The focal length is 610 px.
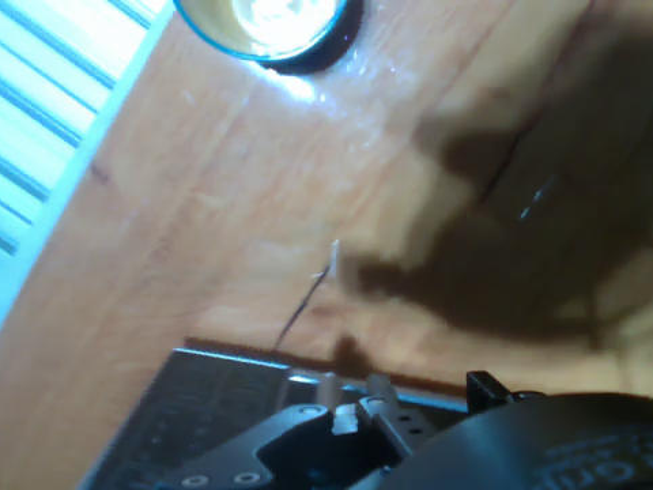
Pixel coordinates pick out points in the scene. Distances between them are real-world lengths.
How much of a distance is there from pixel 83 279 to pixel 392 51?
0.255 m

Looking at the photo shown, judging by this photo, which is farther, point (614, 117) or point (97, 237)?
point (97, 237)

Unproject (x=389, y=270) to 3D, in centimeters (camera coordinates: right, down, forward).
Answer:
(4.2, 1.7, 41.1)

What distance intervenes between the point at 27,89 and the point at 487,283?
1.060 feet

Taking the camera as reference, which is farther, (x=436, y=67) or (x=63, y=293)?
(x=63, y=293)

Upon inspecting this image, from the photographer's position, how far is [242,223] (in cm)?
40.7

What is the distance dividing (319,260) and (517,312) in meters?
0.138

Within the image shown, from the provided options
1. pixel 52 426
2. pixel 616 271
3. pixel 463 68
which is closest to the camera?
pixel 463 68

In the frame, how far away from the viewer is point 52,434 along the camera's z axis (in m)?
0.454

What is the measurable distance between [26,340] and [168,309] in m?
0.105

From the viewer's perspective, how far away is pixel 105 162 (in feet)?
1.314

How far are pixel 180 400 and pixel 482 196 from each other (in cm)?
22.3

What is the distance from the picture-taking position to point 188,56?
382 millimetres

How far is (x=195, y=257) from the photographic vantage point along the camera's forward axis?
0.414 metres

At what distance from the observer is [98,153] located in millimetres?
399

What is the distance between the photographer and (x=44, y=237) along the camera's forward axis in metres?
0.416

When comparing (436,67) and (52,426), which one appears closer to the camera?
(436,67)

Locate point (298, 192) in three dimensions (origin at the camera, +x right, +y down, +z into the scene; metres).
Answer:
(-0.018, -0.034, 0.400)

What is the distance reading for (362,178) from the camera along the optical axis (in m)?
0.396

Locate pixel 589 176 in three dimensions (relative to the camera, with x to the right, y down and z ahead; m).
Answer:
(0.166, -0.043, 0.390)

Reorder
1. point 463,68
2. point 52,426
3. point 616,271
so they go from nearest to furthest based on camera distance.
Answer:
point 463,68 → point 616,271 → point 52,426

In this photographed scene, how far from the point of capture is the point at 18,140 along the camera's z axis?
1.314 feet

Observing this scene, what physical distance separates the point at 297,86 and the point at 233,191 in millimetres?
79
